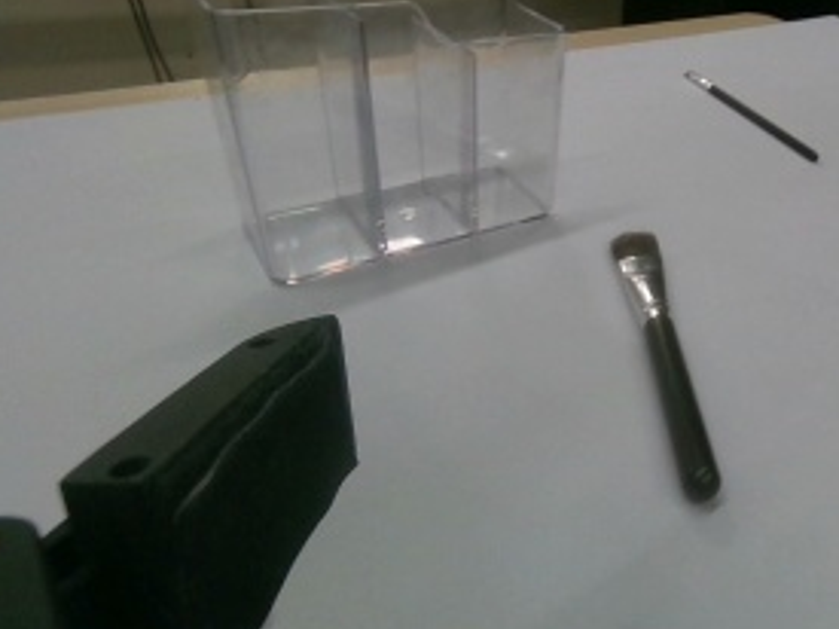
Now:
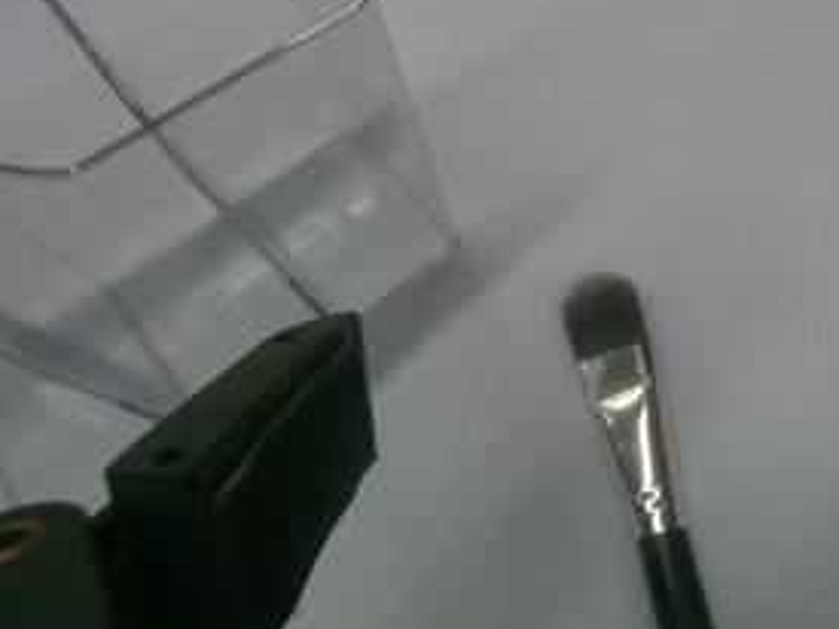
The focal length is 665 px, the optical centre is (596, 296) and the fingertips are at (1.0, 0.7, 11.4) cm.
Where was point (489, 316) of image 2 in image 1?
[563, 245]
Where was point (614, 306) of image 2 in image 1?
[642, 242]
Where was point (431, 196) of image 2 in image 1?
[544, 194]
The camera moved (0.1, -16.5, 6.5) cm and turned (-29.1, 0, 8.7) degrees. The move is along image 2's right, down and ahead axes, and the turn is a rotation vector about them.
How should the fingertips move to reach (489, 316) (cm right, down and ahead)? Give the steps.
Same point in image 1: (563, 245)
Lens distortion: small
Without the rotation = (563, 245) rotated by (29.1, 0, -8.7) degrees = (518, -135)
Disparity in y = -135 - 316 = -451 px
Pixels from centre = -135 - 296 = -431 px
Depth = (focal length * move down - pixels from centre * move ahead) / disparity = (665 * (-16.5) - (-431) * 6.5) / (-451) = (-10972.5 - (-2801.5)) / (-451) = -8171 / (-451) = 18.1 cm
Right of the camera = (x - centre x) * depth / focal length = (489 - 596) * 18.1 / 665 = -2.9 cm
Down from the camera = (y - centre y) * depth / focal length = (316 - 296) * 18.1 / 665 = 0.5 cm
Offset = (right, down, depth) - fingertips = (-2.9, 0.5, 18.1) - (1.0, 0.7, 11.4) = (-3.9, -0.2, 6.7) cm
Between the fingers? no
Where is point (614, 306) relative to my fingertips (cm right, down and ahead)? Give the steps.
Same point in image 1: (642, 242)
Lens distortion: small
Without the rotation = (642, 242) rotated by (29.1, 0, -8.7) degrees = (611, -155)
Disparity in y = -155 - 306 = -461 px
Pixels from centre = -155 - 296 = -451 px
Depth = (focal length * move down - pixels from centre * move ahead) / disparity = (665 * (-16.5) - (-451) * 6.5) / (-461) = (-10972.5 - (-2931.5)) / (-461) = -8041 / (-461) = 17.4 cm
Right of the camera = (x - centre x) * depth / focal length = (614 - 596) * 17.4 / 665 = 0.5 cm
Down from the camera = (y - centre y) * depth / focal length = (306 - 296) * 17.4 / 665 = 0.3 cm
Offset = (right, down, depth) - fingertips = (0.5, 0.3, 17.4) - (1.0, 0.7, 11.4) = (-0.5, -0.4, 6.0) cm
Between the fingers? no
